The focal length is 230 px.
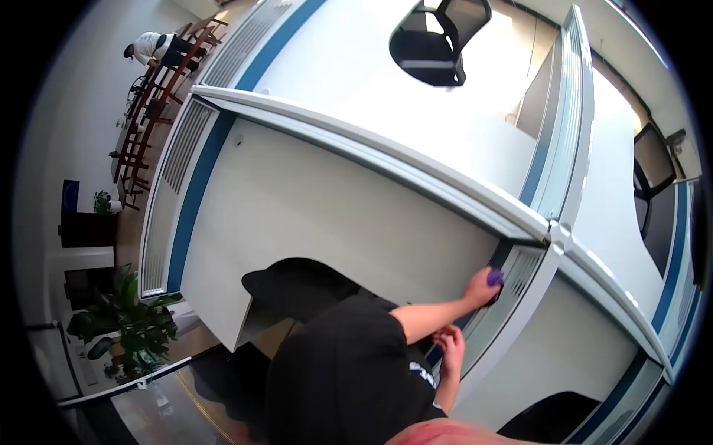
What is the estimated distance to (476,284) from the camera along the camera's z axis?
56.1 cm

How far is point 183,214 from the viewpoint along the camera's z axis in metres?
1.036

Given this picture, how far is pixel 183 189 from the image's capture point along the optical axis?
1.001 metres

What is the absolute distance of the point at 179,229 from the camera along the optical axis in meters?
1.054

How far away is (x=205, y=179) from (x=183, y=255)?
1.692 feet

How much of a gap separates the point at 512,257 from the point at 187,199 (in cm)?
154.3

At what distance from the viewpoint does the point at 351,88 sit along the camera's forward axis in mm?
1274

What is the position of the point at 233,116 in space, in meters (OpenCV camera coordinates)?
(-0.762, -0.682, 1.075)

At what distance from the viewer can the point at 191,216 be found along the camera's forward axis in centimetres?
109.9

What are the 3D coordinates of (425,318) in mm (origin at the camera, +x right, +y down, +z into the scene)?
(137, 189, 450)

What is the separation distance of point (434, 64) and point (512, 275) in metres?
1.034

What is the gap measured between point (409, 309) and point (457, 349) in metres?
0.169

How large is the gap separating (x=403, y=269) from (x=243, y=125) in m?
1.122

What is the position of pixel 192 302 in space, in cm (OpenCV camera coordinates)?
(-129.7, 55.1, 132.3)

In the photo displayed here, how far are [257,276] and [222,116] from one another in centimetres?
91.6

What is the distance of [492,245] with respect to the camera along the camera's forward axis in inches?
28.28

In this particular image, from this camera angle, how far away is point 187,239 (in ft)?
3.686

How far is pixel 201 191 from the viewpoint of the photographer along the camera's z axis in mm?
1092
